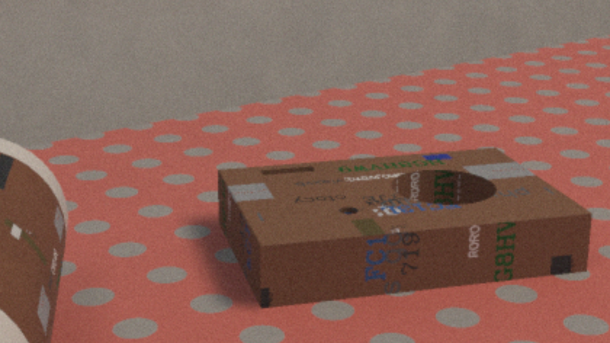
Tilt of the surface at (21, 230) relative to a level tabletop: 47°
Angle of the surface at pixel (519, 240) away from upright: 0°
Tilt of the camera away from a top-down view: 71°
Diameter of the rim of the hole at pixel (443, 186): 4.4 cm
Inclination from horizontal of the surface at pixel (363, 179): 0°
